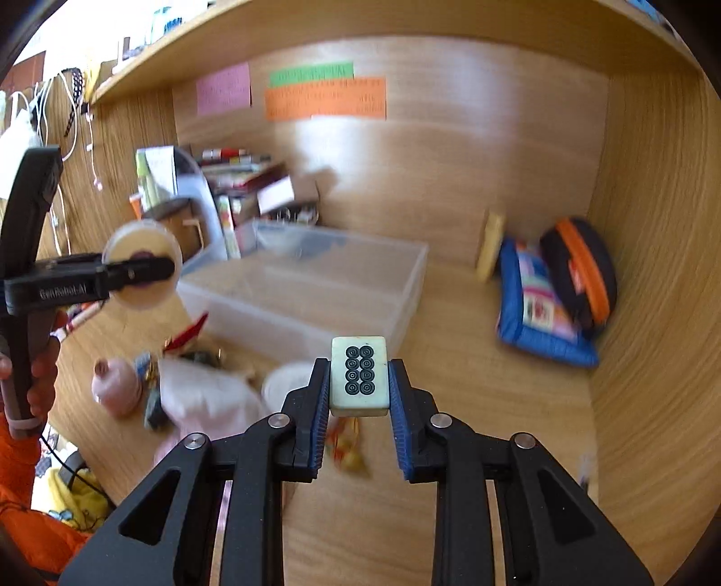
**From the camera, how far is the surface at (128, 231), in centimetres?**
The surface at (128, 231) sits about 14.1 cm away.

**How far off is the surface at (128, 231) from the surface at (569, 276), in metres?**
Approximately 0.384 m.

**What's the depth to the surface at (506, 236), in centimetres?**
Roughly 36.4 cm from the viewpoint.

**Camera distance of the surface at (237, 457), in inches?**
Depth: 2.5 in.

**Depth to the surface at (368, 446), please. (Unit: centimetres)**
Its depth is about 20.5 cm.

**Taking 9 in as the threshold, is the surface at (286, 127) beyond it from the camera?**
Yep.

